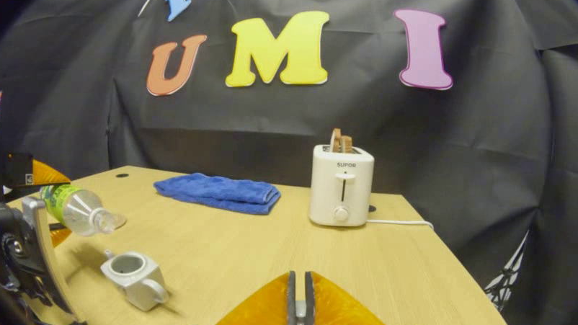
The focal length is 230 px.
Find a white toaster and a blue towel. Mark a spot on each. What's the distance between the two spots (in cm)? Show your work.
White toaster: pixel (341, 170), depth ~ 44.5 cm
Blue towel: pixel (236, 195), depth ~ 56.4 cm
Difference in the image plane ~ 25.7 cm
Depth difference = 56.4 - 44.5 = 11.9 cm
Total distance = sqrt(difference in the image plane**2 + depth difference**2) = sqrt(25.7**2 + 11.9**2) = 28.3 cm
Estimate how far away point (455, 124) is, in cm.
55.3
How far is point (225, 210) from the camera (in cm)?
53.5
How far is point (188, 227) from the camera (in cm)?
41.8
